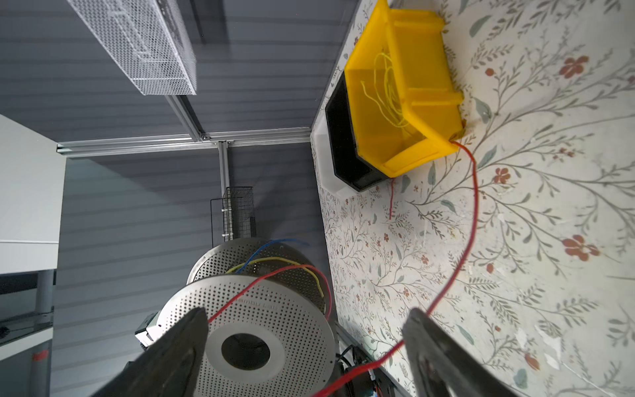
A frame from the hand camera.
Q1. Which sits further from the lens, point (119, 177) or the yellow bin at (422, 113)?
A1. Point (119, 177).

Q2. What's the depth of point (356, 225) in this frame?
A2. About 22.9 inches.

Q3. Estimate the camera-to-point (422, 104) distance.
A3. About 9.1 inches.

